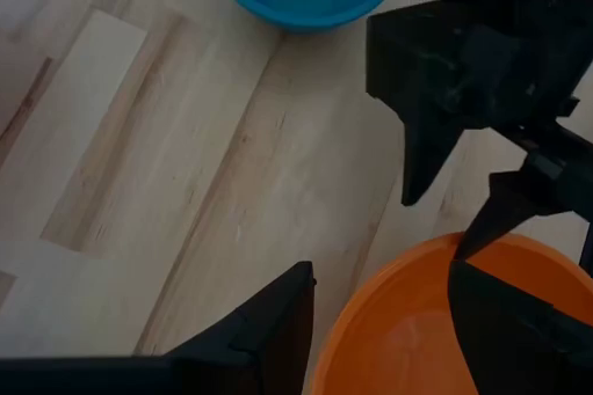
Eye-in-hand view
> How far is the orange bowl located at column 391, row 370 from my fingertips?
~23.0 centimetres
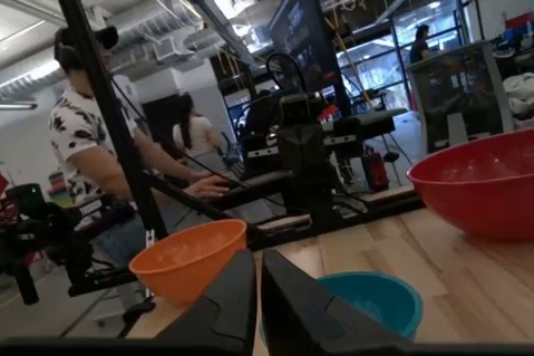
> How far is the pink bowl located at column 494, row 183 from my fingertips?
~44.4 centimetres
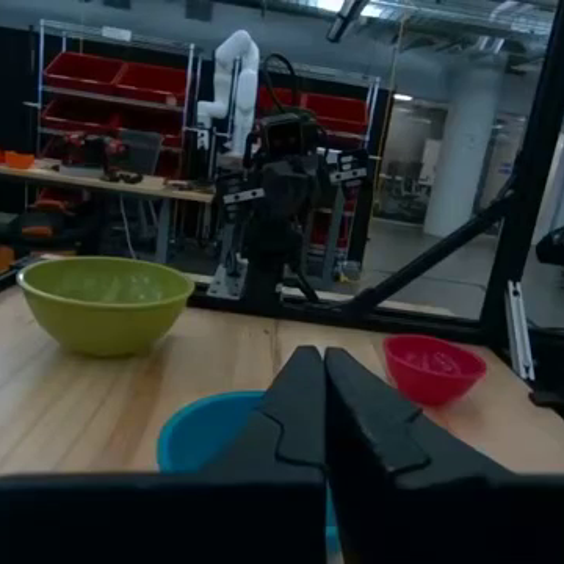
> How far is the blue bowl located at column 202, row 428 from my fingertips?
~27.4 centimetres
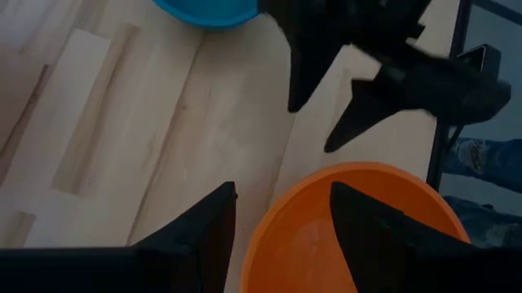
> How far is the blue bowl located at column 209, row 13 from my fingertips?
~29.5 centimetres
